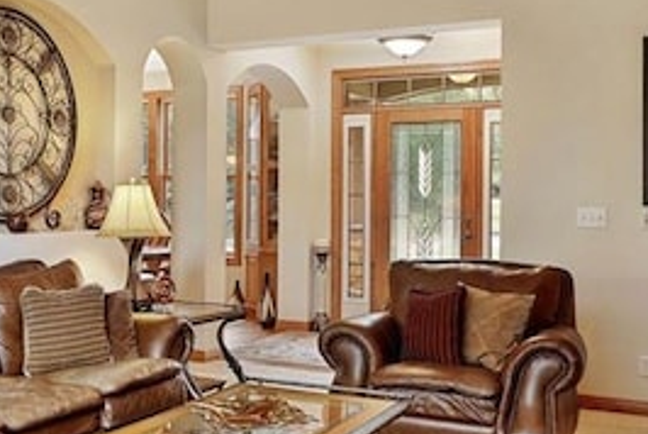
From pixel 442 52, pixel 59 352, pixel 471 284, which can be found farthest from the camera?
pixel 442 52

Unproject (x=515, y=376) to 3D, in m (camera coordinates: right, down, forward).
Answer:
(0.79, 0.68, 4.03)

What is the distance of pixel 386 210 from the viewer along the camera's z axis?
28.1ft

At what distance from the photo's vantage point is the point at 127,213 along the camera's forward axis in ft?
17.0

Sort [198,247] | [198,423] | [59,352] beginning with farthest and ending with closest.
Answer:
[198,247]
[59,352]
[198,423]

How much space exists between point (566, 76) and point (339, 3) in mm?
1577

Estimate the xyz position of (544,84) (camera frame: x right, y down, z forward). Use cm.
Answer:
(134, -83, 584)

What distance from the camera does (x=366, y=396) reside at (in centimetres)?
359

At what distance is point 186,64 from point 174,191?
0.98 meters

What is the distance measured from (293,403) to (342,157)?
5.46m

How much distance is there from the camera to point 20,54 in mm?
5220

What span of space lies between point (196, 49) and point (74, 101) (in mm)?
1253

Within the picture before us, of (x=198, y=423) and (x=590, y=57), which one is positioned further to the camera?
(x=590, y=57)

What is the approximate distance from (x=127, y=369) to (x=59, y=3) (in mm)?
2386

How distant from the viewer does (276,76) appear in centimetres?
815

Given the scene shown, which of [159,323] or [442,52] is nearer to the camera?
[159,323]

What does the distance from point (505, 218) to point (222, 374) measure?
7.03ft

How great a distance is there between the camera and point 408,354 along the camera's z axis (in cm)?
459

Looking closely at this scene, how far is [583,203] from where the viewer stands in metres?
5.79

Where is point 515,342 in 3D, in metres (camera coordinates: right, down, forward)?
(0.87, 0.58, 4.39)

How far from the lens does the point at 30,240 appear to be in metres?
5.08

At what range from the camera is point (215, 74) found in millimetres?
6936

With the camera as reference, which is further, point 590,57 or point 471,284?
point 590,57
